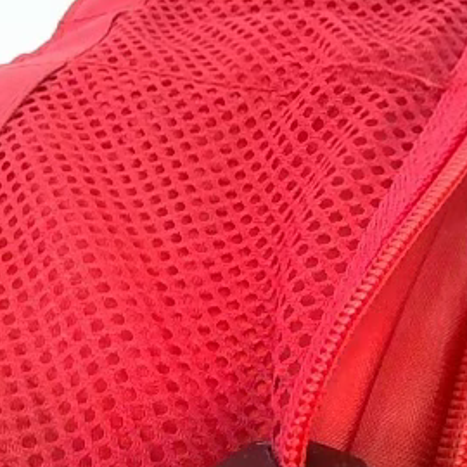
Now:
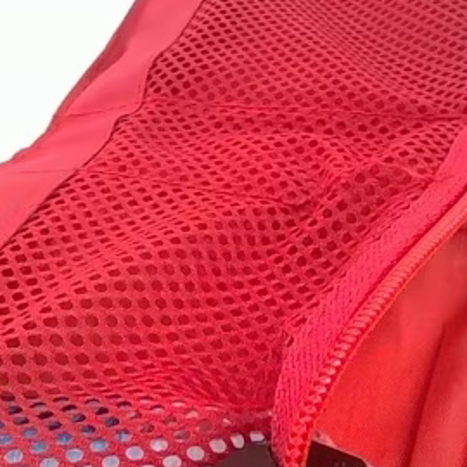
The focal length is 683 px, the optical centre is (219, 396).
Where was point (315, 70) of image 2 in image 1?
out of view
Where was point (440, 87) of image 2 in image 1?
out of view
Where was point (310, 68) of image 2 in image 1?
out of view
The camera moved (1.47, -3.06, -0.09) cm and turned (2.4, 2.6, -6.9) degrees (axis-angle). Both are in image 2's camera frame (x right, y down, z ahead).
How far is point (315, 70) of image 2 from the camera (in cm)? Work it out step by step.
Same point in image 1: out of view, so can't triangulate
Depth ≈ 16.8 cm
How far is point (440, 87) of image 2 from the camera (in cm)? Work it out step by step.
Same point in image 1: out of view, so can't triangulate
Depth ≈ 15.4 cm
